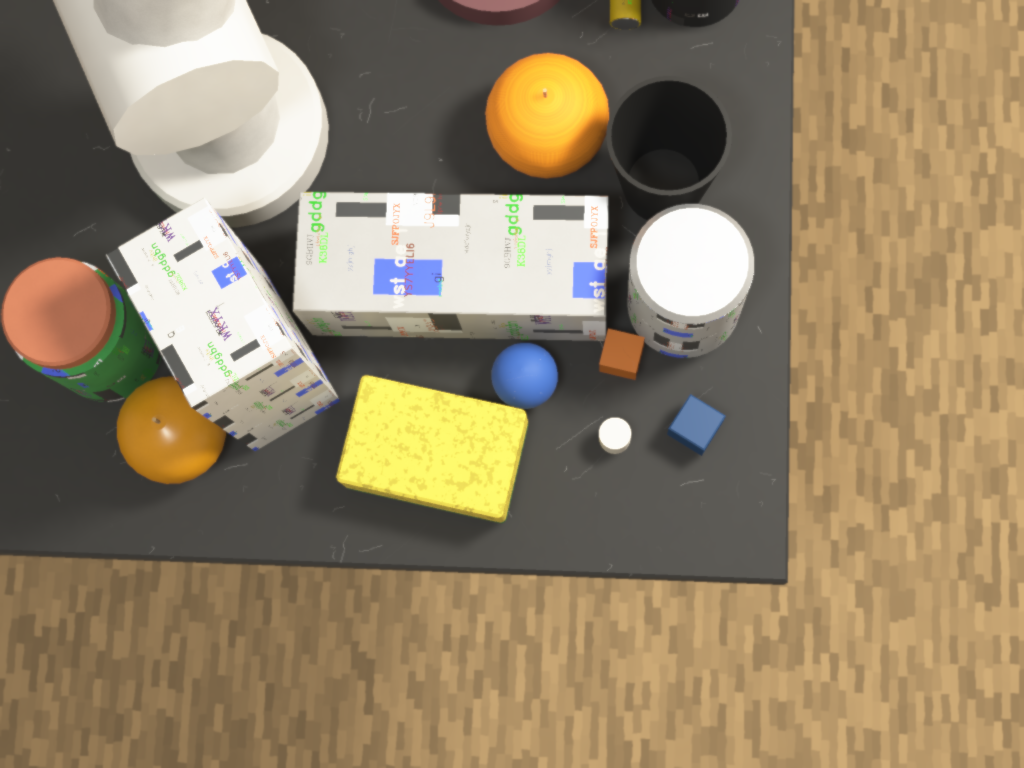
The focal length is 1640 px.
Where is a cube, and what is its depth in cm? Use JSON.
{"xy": [696, 425], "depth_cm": 104.3}
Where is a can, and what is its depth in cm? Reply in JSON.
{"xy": [688, 279], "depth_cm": 97.5}
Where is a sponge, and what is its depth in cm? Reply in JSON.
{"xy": [433, 449], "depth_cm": 103.6}
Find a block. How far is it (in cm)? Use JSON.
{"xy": [621, 354], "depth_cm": 105.7}
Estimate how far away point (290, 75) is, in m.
1.09
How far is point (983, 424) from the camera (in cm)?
189.0
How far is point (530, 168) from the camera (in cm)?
106.1
